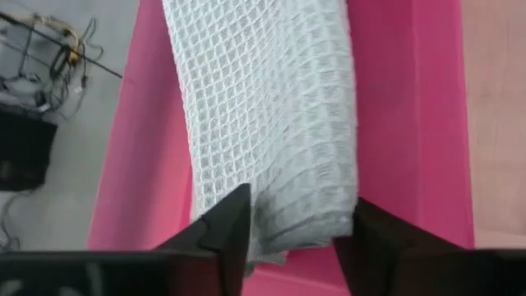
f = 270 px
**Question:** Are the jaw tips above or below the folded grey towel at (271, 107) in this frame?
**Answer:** below

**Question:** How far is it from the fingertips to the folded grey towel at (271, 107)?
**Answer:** roughly 3.9 centimetres

